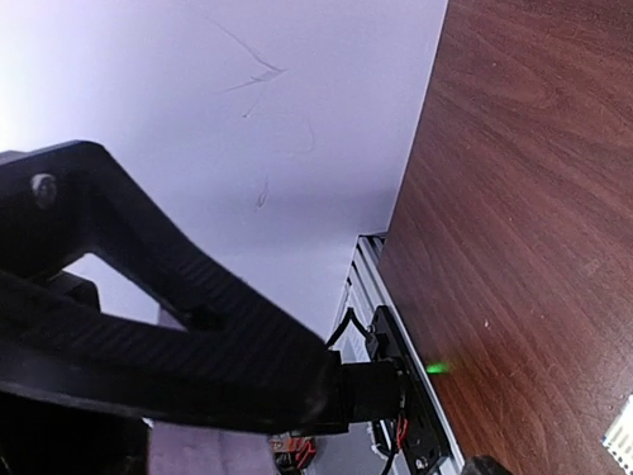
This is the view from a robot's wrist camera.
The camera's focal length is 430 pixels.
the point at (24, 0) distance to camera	32.5 cm.
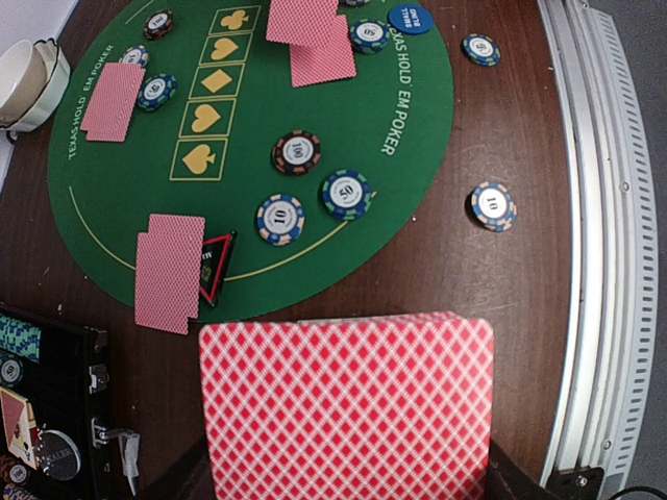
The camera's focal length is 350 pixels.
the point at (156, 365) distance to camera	29.1 cm.
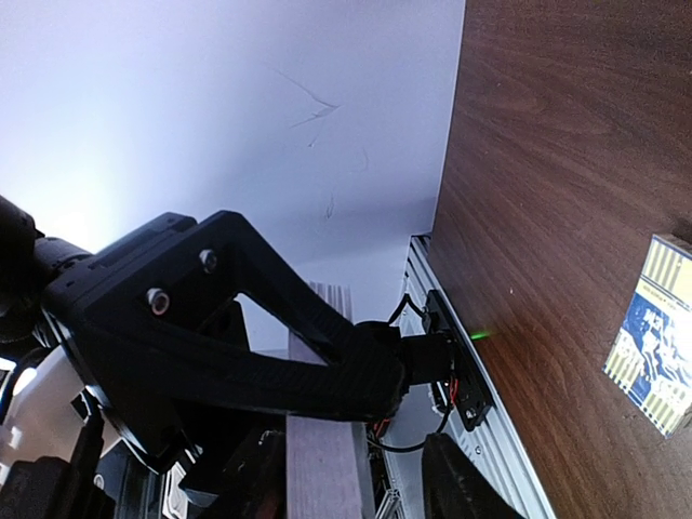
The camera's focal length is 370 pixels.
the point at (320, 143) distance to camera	48.9 cm.
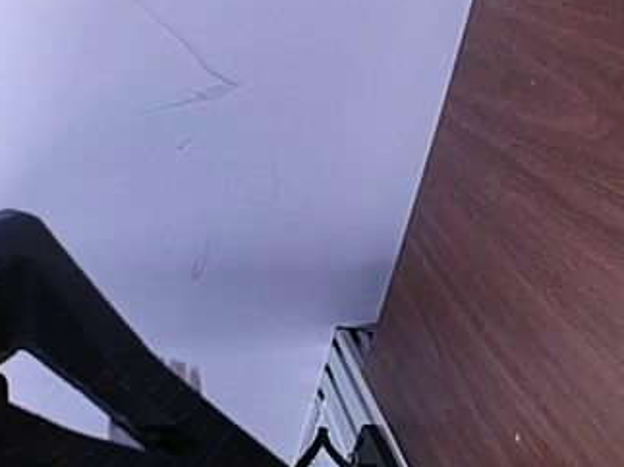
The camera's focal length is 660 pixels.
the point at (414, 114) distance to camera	51.8 cm.
